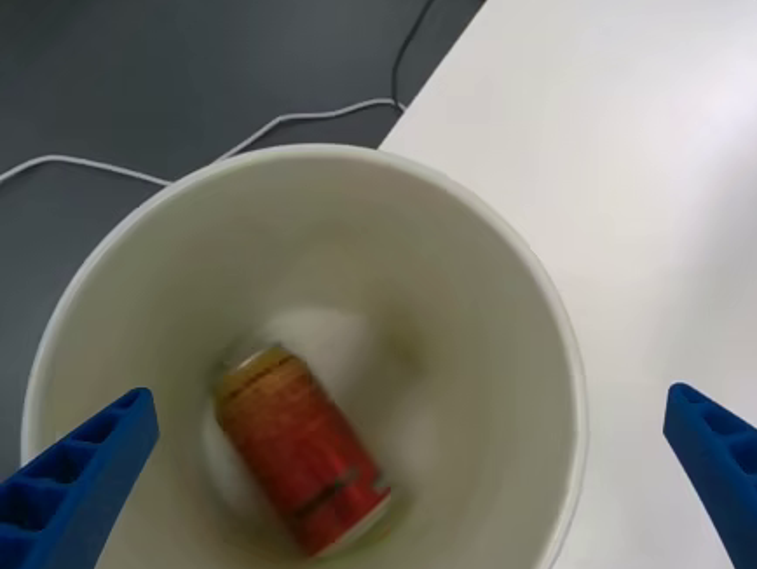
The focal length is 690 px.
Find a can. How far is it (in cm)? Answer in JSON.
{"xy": [304, 452], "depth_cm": 35.3}
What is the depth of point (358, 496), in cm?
34.8
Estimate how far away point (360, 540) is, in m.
0.37
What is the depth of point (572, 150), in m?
0.57
